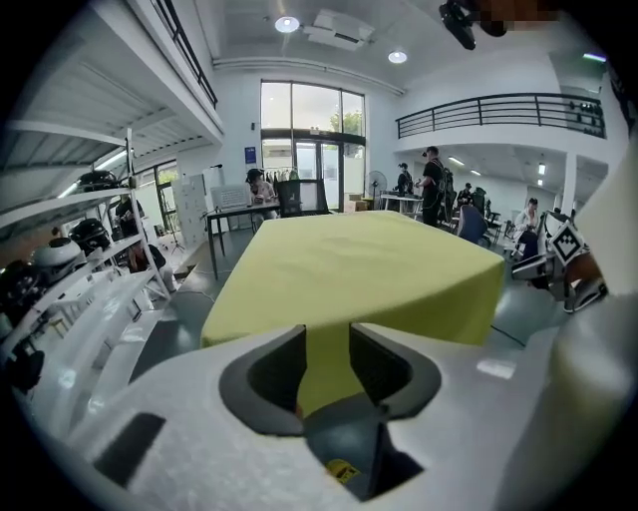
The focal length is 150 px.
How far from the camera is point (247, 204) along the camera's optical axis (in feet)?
4.943

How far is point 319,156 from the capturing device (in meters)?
4.117

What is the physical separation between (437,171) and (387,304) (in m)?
2.629

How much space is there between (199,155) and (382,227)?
4674 mm

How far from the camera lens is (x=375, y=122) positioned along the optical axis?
397.4 centimetres

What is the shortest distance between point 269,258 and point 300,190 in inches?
49.38

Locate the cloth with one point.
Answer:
(369, 269)

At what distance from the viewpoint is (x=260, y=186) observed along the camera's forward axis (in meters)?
1.921

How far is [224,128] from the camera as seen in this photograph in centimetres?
276.9

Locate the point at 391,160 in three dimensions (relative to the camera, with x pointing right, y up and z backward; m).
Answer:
(2.414, 3.253, -4.653)

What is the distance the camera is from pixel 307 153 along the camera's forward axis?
13.045 feet

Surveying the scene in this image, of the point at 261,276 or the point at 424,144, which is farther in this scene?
the point at 424,144

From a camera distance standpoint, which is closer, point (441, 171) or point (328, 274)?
point (328, 274)

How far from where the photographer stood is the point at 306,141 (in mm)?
3819

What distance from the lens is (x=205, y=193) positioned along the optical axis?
2.980 meters

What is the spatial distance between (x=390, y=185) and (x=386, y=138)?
169.1cm

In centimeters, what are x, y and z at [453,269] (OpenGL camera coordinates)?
(25.6, -3.8, -24.3)

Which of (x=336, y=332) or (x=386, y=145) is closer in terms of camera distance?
(x=336, y=332)
